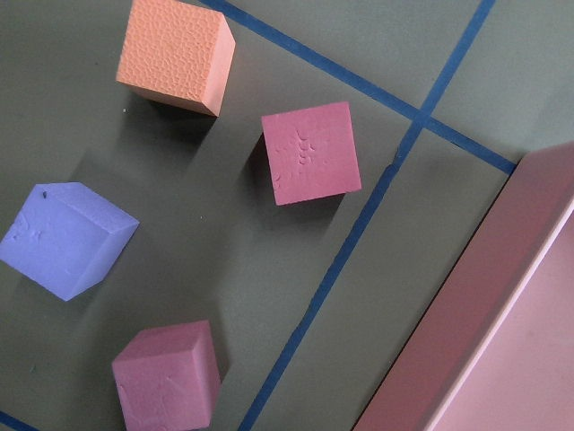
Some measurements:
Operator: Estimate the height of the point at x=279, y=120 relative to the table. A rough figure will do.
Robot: 58 mm
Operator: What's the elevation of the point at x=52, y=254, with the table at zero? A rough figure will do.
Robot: 59 mm
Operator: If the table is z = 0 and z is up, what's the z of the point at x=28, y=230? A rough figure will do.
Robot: 59 mm
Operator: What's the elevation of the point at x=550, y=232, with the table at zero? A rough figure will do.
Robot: 98 mm
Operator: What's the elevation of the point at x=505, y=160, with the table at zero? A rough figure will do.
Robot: 0 mm
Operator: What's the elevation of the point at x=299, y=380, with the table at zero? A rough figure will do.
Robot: 0 mm
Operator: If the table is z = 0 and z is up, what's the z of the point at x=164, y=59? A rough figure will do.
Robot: 61 mm
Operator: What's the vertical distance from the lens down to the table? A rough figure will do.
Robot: 346 mm
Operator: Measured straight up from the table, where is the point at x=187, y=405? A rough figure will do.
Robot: 60 mm
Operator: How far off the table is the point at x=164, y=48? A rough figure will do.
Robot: 61 mm
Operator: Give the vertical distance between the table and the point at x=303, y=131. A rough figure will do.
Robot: 58 mm
